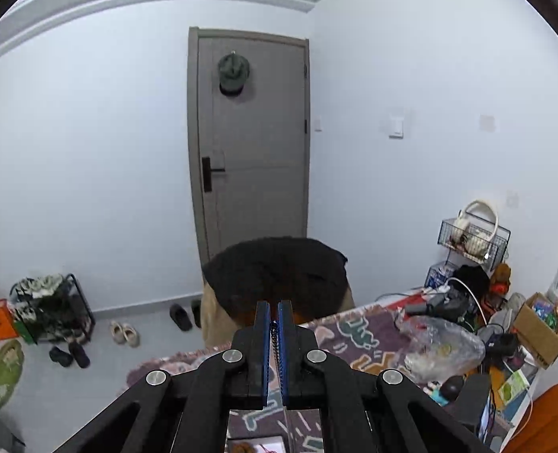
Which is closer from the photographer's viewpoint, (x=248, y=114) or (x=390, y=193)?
(x=390, y=193)

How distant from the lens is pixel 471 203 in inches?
27.97

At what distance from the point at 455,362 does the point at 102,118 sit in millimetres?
1986

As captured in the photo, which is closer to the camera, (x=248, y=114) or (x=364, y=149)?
(x=364, y=149)

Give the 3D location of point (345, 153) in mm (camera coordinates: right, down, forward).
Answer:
(412, -458, 1443)

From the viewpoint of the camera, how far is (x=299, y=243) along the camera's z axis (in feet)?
2.836

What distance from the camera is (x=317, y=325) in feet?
2.096

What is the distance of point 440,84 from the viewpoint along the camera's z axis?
2.440ft

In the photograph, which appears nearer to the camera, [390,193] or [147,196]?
[390,193]

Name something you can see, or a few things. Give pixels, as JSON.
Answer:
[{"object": "thin silver chain", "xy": [276, 340]}]

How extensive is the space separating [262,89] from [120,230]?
1.374 metres

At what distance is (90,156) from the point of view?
1184mm

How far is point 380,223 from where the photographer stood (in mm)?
1262

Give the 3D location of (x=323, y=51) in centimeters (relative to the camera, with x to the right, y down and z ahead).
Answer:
(31.7, -124.1, 139.4)

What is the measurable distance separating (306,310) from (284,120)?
138.6 centimetres

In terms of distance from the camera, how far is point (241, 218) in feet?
5.853

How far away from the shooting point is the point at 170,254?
5.404 ft

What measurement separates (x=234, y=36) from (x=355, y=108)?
0.962 meters
